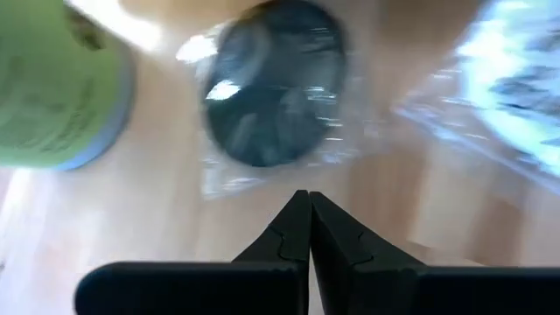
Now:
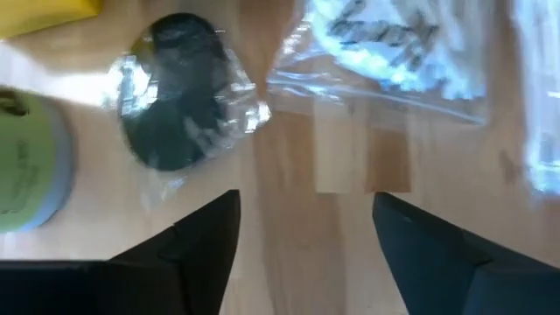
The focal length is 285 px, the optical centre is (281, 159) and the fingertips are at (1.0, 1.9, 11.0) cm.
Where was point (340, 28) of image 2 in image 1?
[515, 89]
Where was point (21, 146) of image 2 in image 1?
[89, 85]
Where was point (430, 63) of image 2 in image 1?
out of view
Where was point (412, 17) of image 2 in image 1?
out of view
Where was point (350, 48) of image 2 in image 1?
[508, 111]
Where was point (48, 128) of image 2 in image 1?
[115, 71]
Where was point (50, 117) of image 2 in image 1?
[118, 60]
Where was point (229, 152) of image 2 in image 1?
[324, 166]
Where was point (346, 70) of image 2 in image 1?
[485, 129]
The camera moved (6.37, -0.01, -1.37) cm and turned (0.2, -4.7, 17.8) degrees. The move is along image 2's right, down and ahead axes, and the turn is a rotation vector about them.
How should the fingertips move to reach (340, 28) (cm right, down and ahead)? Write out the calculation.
Match in image 1: (515, 89)
Lens distortion: small
Without the rotation = (515, 89) rotated by (-0.2, 4.7, -17.8) degrees = (520, 8)
Shift in x = 520 − 340 = 180 px
Pixels from centre = 520 − 281 = 239 px
Depth = (focal length × move right − pixels from centre × move ahead) ÷ shift = (285 × 6.37 − 239 × (-1.37)) ÷ 180 = (1815.45 − (-327.43)) ÷ 180 = 2142.88 ÷ 180 = 11.9 cm
Right of the camera = (x − centre x) × depth ÷ focal length = (340 − 281) × 11.9 ÷ 285 = 2.5 cm
Down from the camera = (y − centre y) × depth ÷ focal length = (28 − 159) × 11.9 ÷ 285 = -5.5 cm
Offset = (right, down, depth) − fingertips = (2.5, -5.5, 11.9) − (1.0, 1.9, 11.0) = (1.5, -7.4, 0.9) cm
Would the fingertips close on that exact spot? no
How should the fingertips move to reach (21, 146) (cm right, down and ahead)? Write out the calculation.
Match in image 1: (89, 85)
Lens distortion: small
Without the rotation = (89, 85) rotated by (-0.2, 4.7, -17.8) degrees = (109, 145)
Shift in x = 109 − 21 = 88 px
Pixels from centre = 109 − 281 = -172 px
Depth = (focal length × move right − pixels from centre × move ahead) ÷ shift = (285 × 6.37 − (-172) × (-1.37)) ÷ 88 = (1815.45 − 235.64) ÷ 88 = 1579.81 ÷ 88 = 18.0 cm
Right of the camera ≈ -16.7 cm
Down from the camera ≈ -0.9 cm
Offset = (right, down, depth) − fingertips = (-16.7, -0.9, 18.0) − (1.0, 1.9, 11.0) = (-17.7, -2.8, 7.0) cm
Would the fingertips close on that exact spot? no
